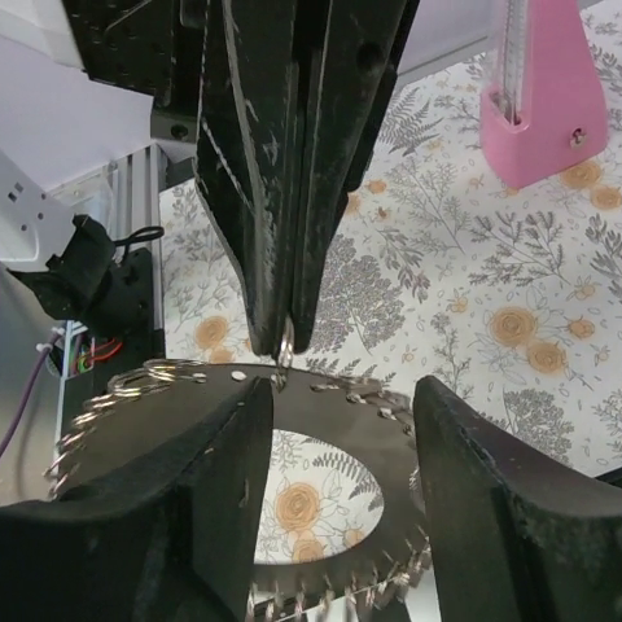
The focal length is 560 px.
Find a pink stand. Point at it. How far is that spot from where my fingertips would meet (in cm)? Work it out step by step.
Where the fingertips would meet: at (343, 386), depth: about 14.9 cm
Pink stand: at (543, 117), depth: about 50.7 cm
Ahead = object depth - fingertip depth = 50.7 - 14.9 = 35.8 cm
Right of the fingertips: about 18.0 cm
Down from the fingertips: about -20.0 cm
Total distance = sqrt(ahead^2 + right^2 + down^2) = sqrt(35.8^2 + 18.0^2 + (-20.0)^2) = 44.8 cm
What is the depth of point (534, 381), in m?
0.453
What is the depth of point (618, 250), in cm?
49.1
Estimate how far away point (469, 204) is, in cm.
57.1
